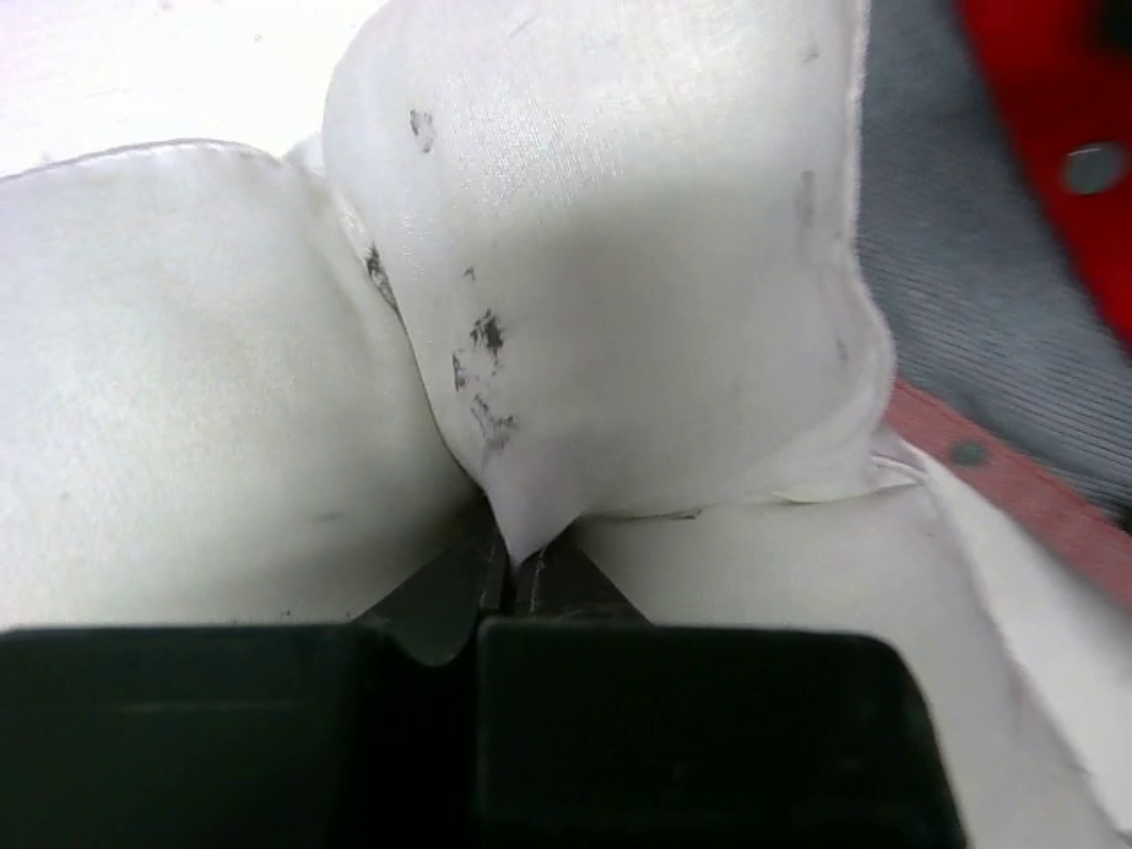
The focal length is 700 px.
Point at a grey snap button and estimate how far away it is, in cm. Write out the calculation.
Pixel: (1093, 167)
Endpoints: (1094, 144), (1094, 193)
Apparent size = 193 - 144 = 49 px
Actual size: about 1.3 cm
Depth = focal length * actual size / apparent size = 700 * 1.3 / 49 = 18.6 cm
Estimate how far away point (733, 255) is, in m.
0.137
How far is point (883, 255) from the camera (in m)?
0.216
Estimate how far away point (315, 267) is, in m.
0.148
